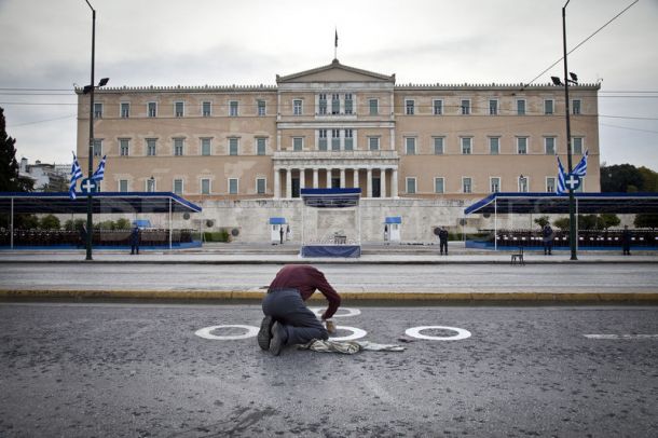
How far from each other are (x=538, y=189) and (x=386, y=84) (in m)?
21.9

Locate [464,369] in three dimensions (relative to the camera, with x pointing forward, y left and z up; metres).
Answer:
(4.18, -1.20, -1.33)

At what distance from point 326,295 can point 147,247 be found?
24.3 meters

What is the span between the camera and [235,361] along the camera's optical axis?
14.5 ft

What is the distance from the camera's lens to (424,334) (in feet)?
18.2

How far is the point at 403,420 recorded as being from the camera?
122 inches

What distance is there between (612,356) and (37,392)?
5.07 metres

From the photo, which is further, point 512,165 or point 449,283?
point 512,165

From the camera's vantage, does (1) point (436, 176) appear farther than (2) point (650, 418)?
Yes

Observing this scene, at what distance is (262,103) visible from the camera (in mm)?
56625

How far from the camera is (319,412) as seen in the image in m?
3.23

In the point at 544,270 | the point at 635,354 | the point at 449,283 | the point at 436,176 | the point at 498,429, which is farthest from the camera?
the point at 436,176

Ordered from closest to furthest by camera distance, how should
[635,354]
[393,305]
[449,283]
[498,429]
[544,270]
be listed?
[498,429] < [635,354] < [393,305] < [449,283] < [544,270]

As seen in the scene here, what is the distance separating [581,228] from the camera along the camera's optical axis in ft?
129

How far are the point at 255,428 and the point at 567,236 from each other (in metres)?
28.1

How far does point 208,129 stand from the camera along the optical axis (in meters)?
56.7

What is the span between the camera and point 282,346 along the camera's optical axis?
4.76 m

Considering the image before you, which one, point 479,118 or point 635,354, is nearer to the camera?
point 635,354

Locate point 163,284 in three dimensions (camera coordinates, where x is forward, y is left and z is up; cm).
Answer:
(1028, 361, -142)

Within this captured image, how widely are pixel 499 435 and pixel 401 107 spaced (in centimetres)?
5603

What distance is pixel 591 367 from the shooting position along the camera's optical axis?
4207 mm

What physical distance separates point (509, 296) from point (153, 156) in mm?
55305

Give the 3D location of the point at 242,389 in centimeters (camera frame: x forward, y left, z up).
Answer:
(368, 68, -133)
